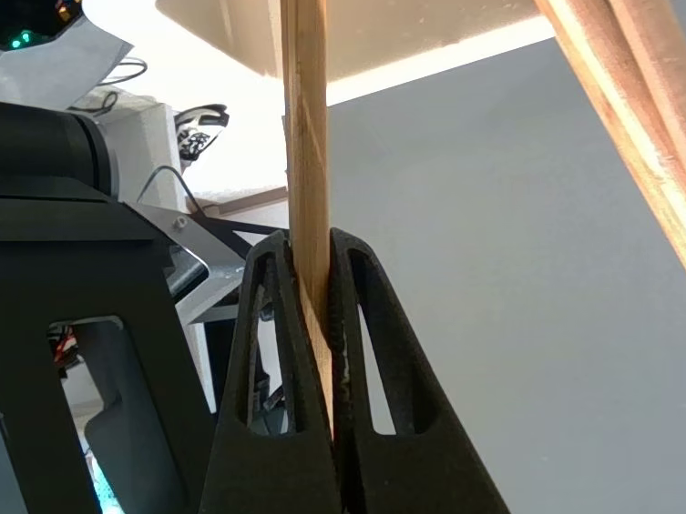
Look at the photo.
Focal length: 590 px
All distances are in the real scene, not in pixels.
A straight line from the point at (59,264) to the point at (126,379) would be 92 mm long.
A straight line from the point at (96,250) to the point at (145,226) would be 51 mm long.
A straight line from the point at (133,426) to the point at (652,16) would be 378 mm long.
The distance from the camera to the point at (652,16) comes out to 117 mm.
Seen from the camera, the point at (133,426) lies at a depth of 393 mm.
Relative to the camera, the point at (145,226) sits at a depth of 448 mm.
